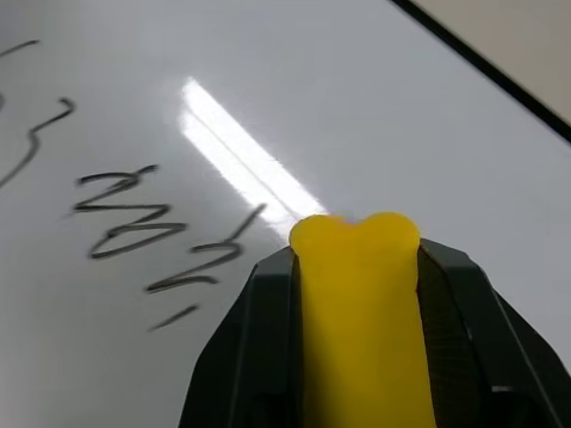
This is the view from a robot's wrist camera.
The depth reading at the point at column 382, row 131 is 13.3 centimeters.
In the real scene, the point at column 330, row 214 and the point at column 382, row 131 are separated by 2.9 centimeters, point to point.
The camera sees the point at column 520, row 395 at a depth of 6.0 centimeters.
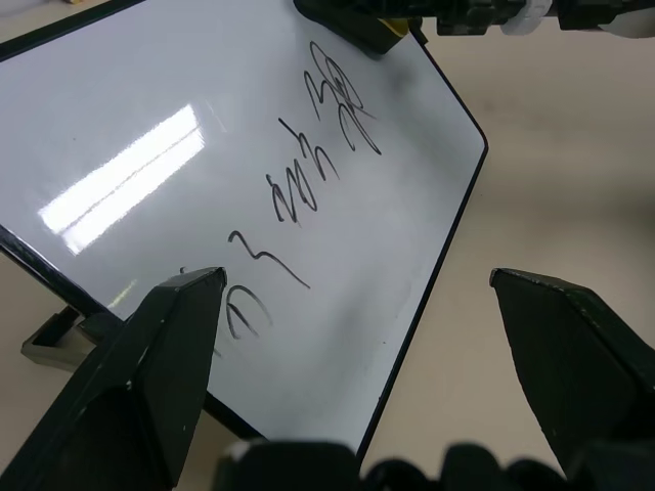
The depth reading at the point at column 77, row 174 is 12.6 centimeters.
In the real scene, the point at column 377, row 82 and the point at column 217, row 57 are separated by 10.1 centimeters, point to point.
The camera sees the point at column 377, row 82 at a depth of 23.6 centimeters.
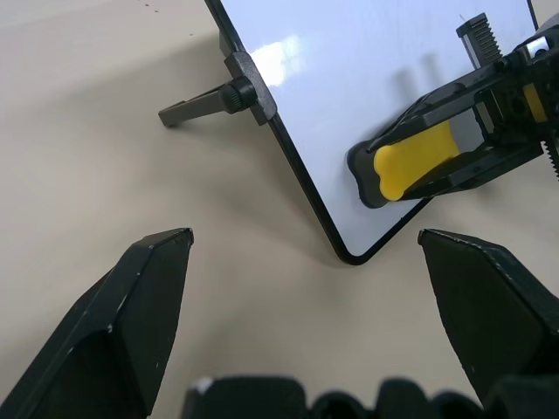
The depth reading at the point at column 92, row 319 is 6.0 centimeters.
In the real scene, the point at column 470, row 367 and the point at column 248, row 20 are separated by 14.5 centimeters, point to point.
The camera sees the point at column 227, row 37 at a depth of 13.9 centimeters.
